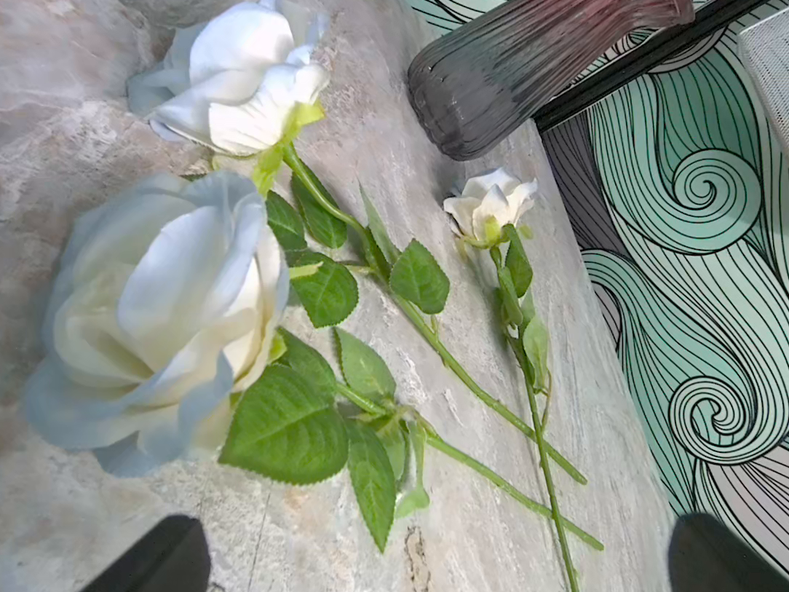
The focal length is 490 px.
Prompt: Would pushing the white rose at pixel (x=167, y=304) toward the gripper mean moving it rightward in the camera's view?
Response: yes

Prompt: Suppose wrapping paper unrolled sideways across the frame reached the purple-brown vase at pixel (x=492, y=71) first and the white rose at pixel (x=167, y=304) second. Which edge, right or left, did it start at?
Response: right

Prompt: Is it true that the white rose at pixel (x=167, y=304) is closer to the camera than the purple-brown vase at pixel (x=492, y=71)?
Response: yes

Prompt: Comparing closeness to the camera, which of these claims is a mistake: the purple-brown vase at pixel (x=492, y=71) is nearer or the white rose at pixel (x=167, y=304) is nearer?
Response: the purple-brown vase is nearer

